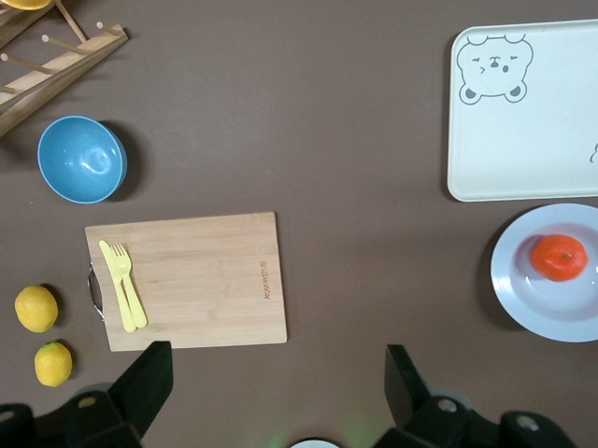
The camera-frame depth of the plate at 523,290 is 61.2 centimeters.
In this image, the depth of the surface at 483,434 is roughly 9.9 centimeters.
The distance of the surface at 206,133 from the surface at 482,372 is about 65.6 centimeters.
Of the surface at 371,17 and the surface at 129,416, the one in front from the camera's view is the surface at 129,416.
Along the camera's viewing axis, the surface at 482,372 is 66.8 centimeters out.
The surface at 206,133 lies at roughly 59.6 centimeters from the camera.
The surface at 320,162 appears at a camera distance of 59.9 centimeters.
